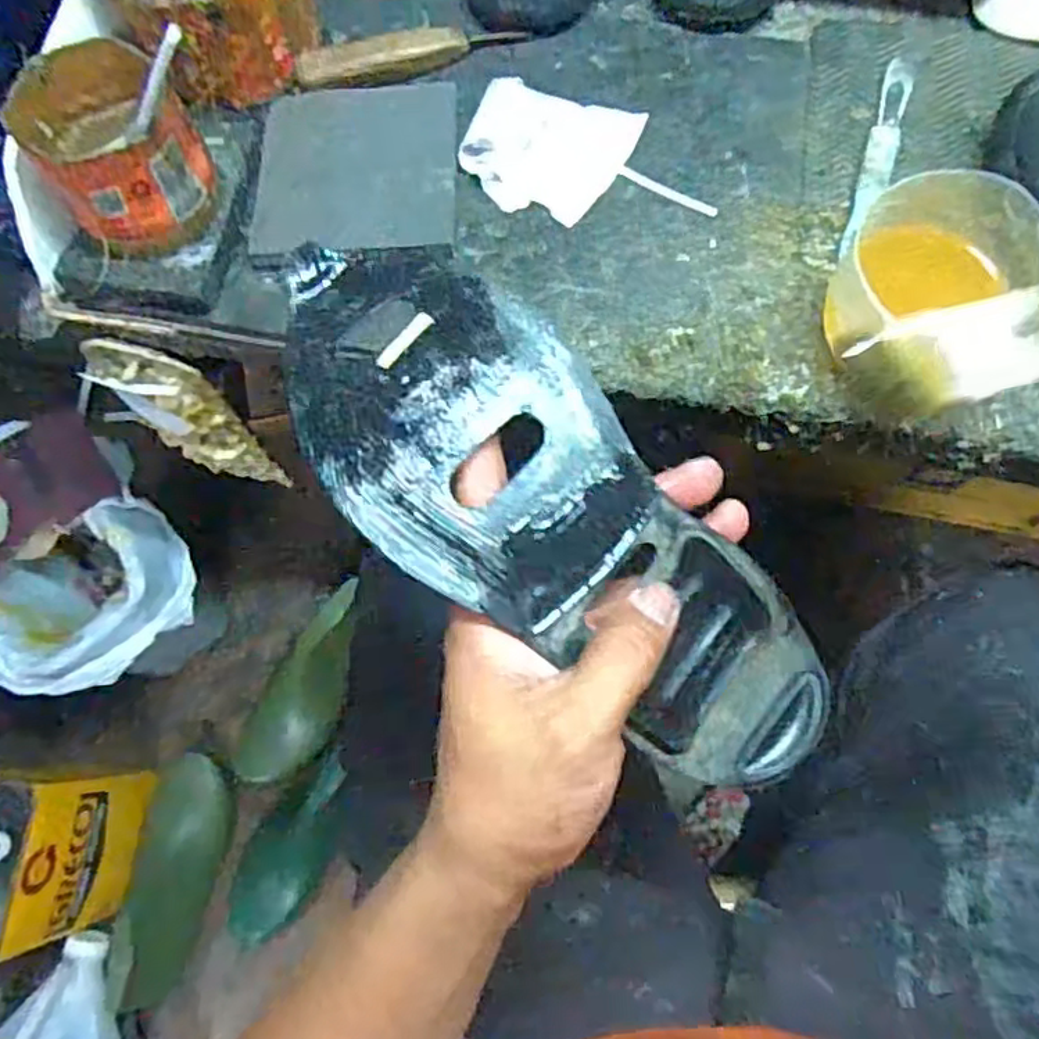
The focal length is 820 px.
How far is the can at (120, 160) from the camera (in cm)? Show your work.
Edge pixels: (42, 53), (190, 243)
Real size ~ 12.9 cm
Size in pixels = sqrt((190 - 42)**2 + (243 - 53)**2) = 241 px
Depth = focal length * real size / size in pixels = 820 * 12.9 / 241 = 43.9 cm
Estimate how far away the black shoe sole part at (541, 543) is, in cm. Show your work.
Edge pixels: (297, 255), (779, 781)
Real size ~ 25.9 cm
Size in pixels = sqrt((779 - 297)**2 + (781 - 255)**2) = 713 px
Depth = focal length * real size / size in pixels = 820 * 25.9 / 713 = 29.8 cm
